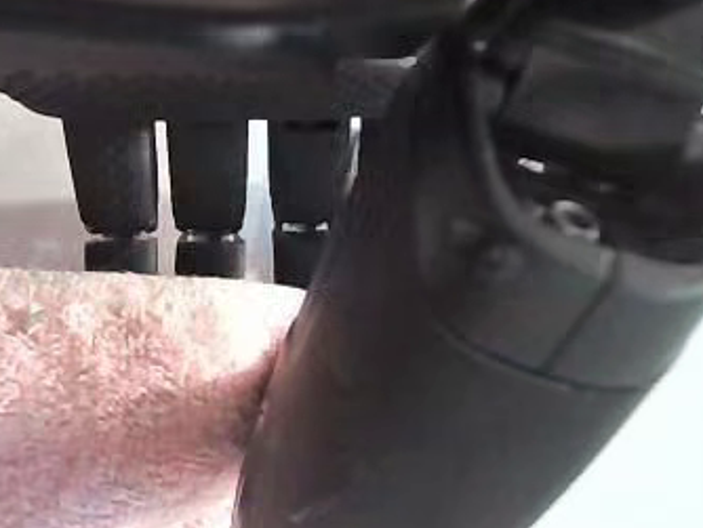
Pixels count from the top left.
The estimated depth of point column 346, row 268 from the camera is 2.6 inches.
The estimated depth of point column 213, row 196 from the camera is 5.0 inches.
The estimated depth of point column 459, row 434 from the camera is 2.4 inches.
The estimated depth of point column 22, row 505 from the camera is 4.1 inches.
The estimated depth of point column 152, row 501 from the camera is 4.1 inches.
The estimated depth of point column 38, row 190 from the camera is 7.1 inches.
